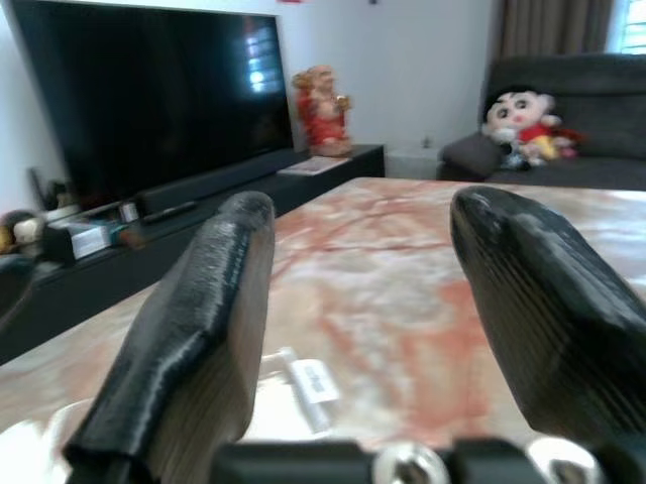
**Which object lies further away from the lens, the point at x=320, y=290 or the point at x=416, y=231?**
the point at x=416, y=231

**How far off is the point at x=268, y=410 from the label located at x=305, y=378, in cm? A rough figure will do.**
4 cm

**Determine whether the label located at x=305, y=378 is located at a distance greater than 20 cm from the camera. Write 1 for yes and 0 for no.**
1

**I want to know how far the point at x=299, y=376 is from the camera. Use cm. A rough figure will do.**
35 cm

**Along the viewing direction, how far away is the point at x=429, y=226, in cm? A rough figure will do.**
65 cm

